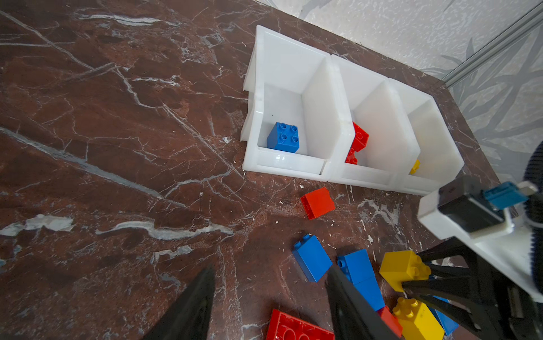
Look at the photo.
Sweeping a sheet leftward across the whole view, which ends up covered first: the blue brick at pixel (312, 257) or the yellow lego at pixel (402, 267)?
the yellow lego
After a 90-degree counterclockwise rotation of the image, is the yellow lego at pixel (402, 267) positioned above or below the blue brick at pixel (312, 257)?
above
